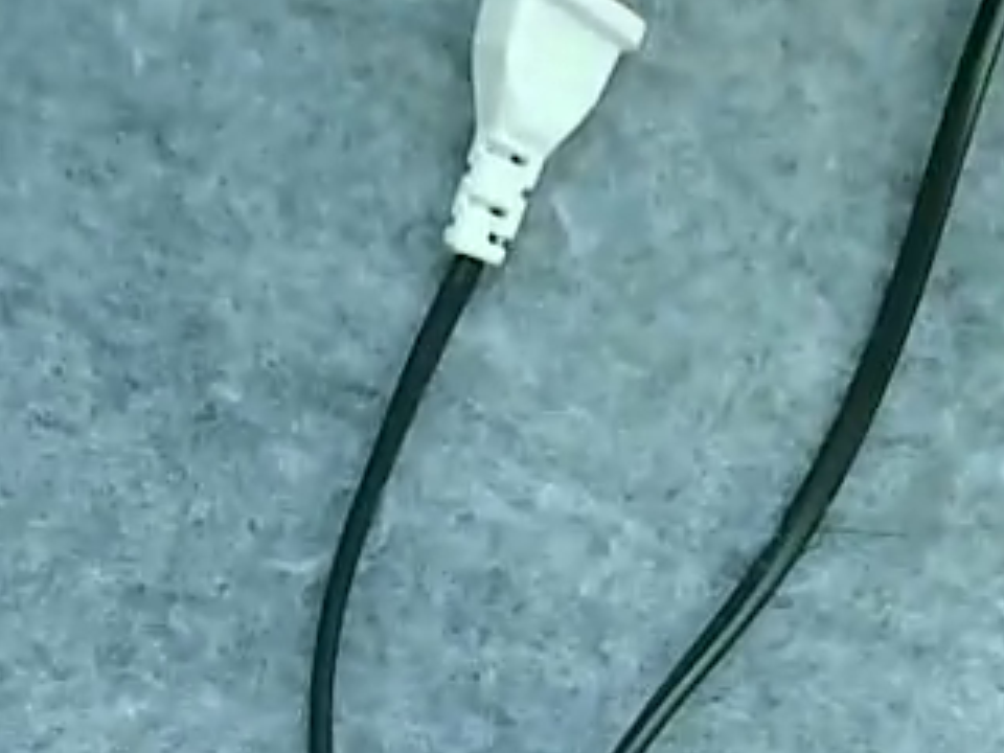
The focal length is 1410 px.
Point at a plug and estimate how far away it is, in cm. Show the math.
Position in the image: (553, 32)
Edge pixels: (474, 50), (614, 66)
Apparent size = sqrt((614 - 474)^2 + (66 - 50)^2) = 141 px
Physical size ≈ 1.9 cm
Depth = focal length * physical size / apparent size = 1410 * 1.9 / 141 = 19.0 cm
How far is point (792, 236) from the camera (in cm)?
20.8
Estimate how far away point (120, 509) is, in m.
0.207
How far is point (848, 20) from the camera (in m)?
0.208
